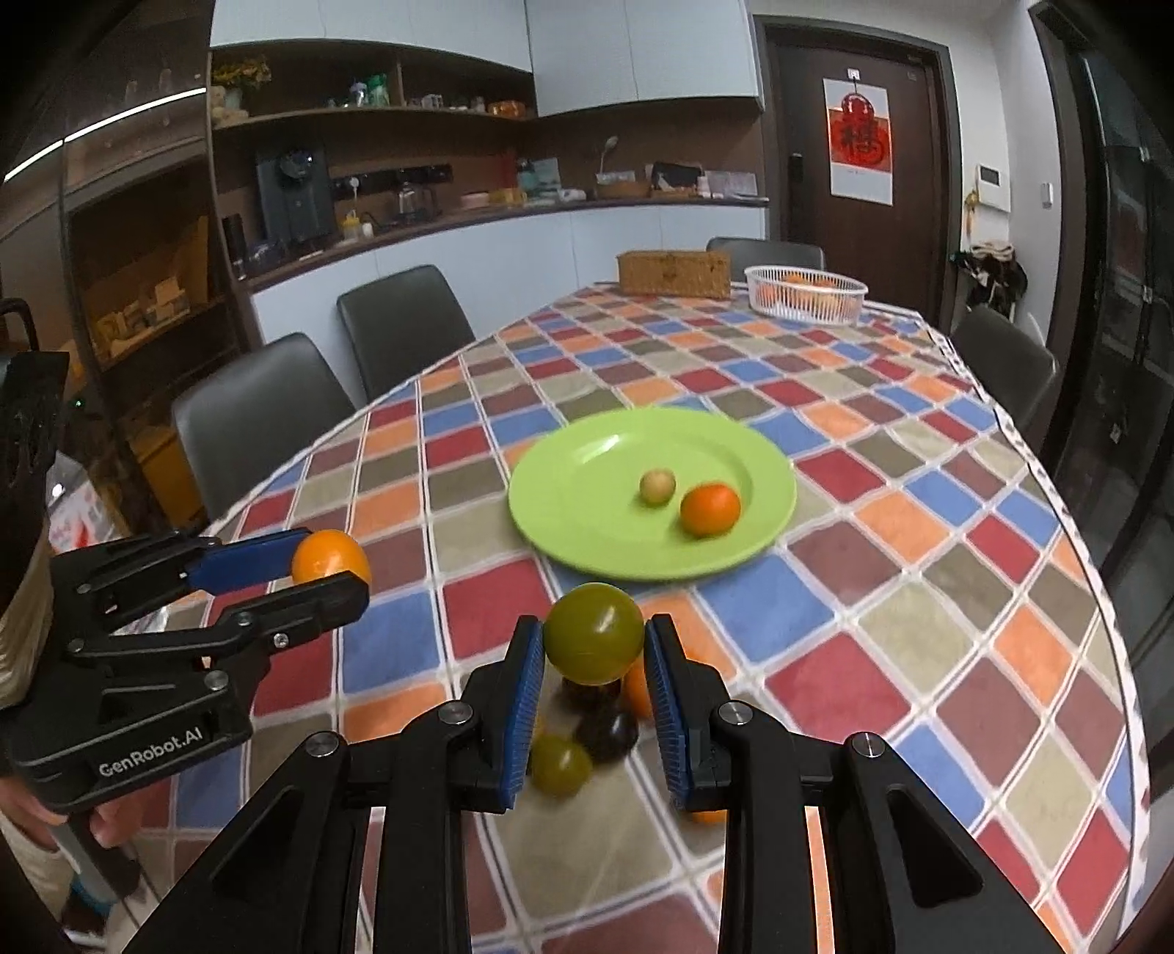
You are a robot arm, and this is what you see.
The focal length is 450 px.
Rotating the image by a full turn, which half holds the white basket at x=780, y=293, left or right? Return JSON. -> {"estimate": "right"}
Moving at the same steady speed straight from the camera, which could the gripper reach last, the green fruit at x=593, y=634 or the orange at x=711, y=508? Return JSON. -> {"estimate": "the orange"}
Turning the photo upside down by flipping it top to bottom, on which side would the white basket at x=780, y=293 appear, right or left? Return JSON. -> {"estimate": "right"}
